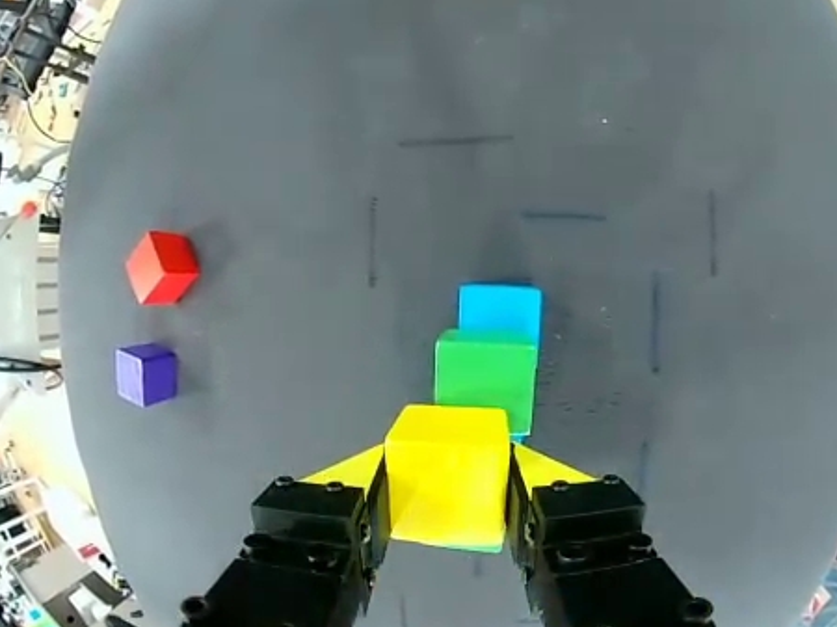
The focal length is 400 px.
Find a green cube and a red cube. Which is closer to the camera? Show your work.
Green cube: pixel (480, 367), depth ≈ 11.5 cm
Red cube: pixel (162, 265), depth ≈ 16.2 cm
Depths: 11.5 < 16.2
Closer: green cube
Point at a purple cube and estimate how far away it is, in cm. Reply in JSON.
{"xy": [146, 367], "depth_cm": 16.9}
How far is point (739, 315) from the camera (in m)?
0.158
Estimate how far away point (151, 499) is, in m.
0.211
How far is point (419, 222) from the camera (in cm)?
17.4
